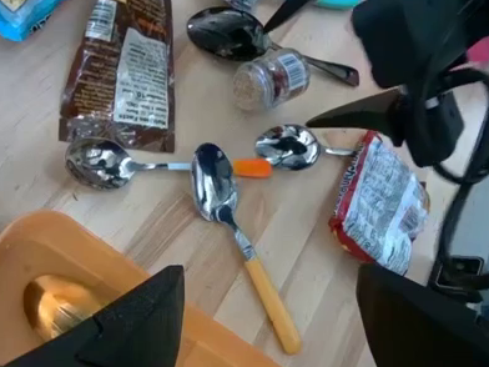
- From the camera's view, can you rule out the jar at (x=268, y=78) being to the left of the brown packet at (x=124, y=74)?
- yes
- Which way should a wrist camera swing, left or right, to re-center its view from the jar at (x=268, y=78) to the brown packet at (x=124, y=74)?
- left
